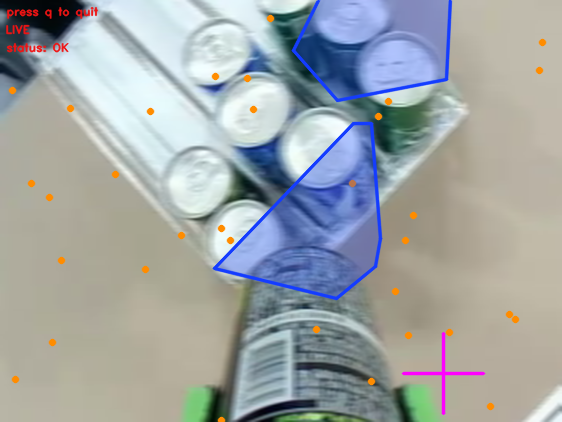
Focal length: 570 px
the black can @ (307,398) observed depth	12.1 centimeters.
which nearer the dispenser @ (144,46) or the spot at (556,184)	The spot at (556,184).
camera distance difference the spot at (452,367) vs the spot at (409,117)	8.4 centimeters.
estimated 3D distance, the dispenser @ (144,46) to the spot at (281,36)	20.0 centimeters.
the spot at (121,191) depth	53.7 centimeters.
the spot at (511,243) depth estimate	44.7 centimeters.
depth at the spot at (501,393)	42.9 centimeters.
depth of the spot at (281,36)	41.4 centimeters.
